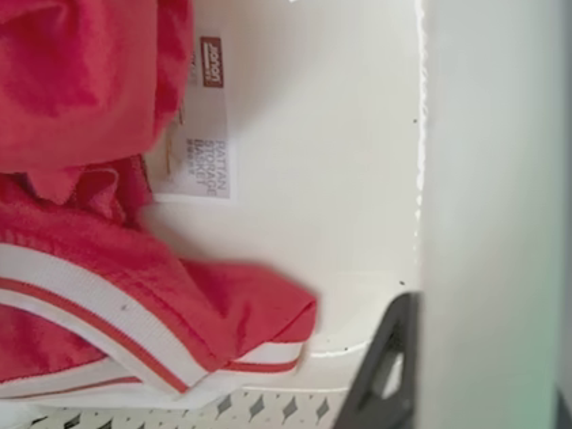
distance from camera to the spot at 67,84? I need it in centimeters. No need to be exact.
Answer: 20
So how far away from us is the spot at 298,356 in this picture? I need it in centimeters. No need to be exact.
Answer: 24
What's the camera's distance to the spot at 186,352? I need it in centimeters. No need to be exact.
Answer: 22
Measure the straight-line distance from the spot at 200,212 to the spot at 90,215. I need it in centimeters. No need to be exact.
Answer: 4
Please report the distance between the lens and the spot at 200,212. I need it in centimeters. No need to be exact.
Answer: 25
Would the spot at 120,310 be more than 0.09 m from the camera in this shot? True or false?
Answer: True.
